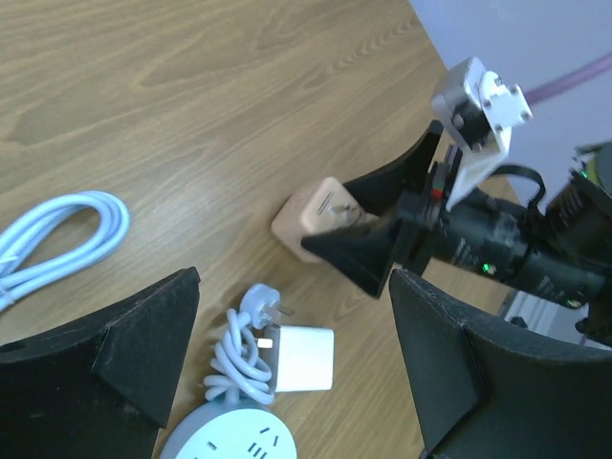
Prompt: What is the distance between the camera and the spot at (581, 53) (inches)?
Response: I'd say 19.5 in.

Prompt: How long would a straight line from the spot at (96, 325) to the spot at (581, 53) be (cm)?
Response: Somewhere around 63.8 cm.

